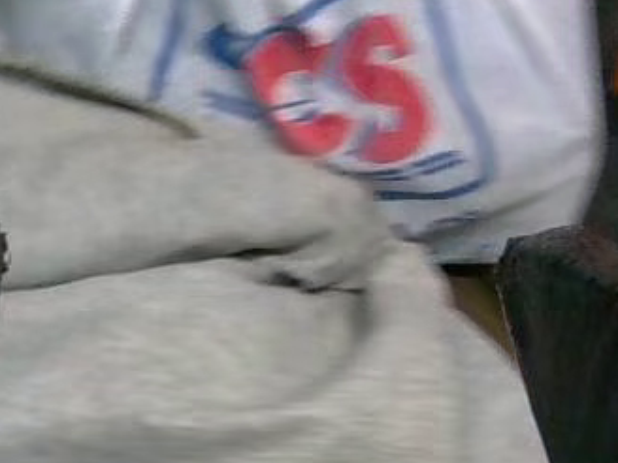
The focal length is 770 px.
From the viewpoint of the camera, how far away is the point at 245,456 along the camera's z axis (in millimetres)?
228

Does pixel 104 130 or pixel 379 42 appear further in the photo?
pixel 379 42

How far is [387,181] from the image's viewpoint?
0.345 meters

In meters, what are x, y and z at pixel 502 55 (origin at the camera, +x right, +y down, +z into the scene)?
(0.090, -0.084, 0.380)

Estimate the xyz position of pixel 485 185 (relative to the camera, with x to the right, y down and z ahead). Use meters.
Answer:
(0.079, -0.021, 0.369)

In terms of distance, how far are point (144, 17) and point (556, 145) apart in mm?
209

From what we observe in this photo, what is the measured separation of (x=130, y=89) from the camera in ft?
1.065

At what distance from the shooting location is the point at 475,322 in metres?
0.389

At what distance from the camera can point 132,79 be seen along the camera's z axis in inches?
12.82

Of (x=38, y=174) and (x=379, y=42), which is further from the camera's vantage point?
(x=379, y=42)

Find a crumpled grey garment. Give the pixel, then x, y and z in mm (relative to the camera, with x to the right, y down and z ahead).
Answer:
[211, 409], at (-30, 54, 232)

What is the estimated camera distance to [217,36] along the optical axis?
0.332 m

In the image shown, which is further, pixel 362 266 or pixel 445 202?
pixel 445 202

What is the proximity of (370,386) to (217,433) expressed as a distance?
56 mm

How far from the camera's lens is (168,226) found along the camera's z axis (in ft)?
0.870

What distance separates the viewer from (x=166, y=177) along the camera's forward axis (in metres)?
0.281

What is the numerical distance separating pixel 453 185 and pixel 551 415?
0.269m

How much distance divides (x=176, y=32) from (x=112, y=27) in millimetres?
28
